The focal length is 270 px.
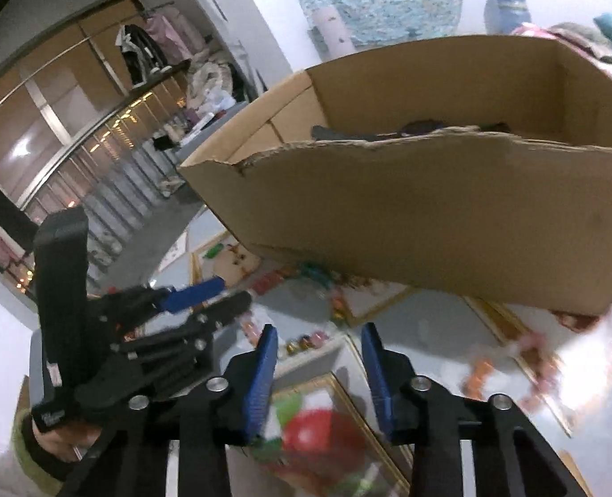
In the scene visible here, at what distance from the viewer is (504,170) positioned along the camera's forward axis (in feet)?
0.23

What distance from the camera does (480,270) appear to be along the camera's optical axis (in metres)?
0.12

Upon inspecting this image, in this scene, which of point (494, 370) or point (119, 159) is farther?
point (119, 159)

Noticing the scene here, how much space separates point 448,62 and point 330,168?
21.7 centimetres

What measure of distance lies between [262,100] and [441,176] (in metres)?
0.23

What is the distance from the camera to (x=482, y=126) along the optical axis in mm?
226

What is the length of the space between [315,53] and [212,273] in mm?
2149

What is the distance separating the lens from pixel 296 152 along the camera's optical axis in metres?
0.12

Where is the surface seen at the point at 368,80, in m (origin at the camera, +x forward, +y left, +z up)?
(0.270, -0.069, 0.198)

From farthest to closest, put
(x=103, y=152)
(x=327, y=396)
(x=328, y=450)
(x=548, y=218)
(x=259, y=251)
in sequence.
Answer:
(x=103, y=152) → (x=259, y=251) → (x=327, y=396) → (x=328, y=450) → (x=548, y=218)

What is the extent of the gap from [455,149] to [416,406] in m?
0.08

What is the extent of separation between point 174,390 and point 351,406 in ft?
0.32

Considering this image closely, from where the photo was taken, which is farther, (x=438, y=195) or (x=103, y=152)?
(x=103, y=152)

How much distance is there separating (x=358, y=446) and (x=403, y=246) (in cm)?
10.9

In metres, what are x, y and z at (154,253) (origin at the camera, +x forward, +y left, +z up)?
(1.585, 0.989, -0.019)

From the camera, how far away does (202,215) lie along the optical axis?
1.243 ft

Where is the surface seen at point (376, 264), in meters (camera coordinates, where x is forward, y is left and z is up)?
(0.164, -0.043, -0.009)

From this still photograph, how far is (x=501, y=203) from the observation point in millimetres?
80

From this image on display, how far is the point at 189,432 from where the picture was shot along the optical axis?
54mm

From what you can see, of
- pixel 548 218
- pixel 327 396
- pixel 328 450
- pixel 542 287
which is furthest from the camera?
pixel 327 396

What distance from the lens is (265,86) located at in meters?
1.76

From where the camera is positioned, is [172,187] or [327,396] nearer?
[327,396]

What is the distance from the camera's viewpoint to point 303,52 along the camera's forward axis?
5.413 feet
